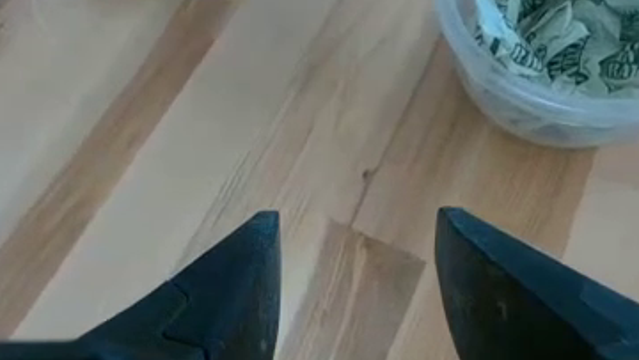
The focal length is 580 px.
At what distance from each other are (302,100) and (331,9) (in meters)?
0.053

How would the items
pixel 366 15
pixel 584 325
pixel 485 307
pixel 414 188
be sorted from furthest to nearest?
pixel 366 15 > pixel 414 188 > pixel 485 307 > pixel 584 325

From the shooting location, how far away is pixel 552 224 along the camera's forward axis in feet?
0.720

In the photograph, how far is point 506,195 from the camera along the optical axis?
226mm

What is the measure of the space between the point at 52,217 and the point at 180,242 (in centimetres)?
5.9

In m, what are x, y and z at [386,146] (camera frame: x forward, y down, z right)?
(0.241, -0.014, 0.028)

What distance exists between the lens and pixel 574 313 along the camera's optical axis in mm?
67

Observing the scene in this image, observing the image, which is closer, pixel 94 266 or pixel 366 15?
pixel 94 266

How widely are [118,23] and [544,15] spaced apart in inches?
7.93

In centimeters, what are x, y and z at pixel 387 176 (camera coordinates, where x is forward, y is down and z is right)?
(23.5, -0.2, 2.8)

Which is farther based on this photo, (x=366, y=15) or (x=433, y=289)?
(x=366, y=15)

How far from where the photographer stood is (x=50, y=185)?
0.250m

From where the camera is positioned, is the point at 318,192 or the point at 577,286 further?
the point at 318,192

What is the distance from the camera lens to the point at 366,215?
229 mm

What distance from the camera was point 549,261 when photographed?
0.083 metres

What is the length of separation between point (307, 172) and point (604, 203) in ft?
0.379

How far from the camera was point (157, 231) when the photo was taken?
0.771ft

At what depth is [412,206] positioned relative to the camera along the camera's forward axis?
22.8 centimetres

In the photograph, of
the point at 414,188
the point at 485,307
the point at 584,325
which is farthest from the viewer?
the point at 414,188

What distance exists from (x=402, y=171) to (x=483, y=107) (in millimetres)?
41

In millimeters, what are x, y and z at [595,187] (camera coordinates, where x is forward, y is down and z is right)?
(224, 2, 107)

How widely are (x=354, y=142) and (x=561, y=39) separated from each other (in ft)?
0.295

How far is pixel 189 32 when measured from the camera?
0.912 feet
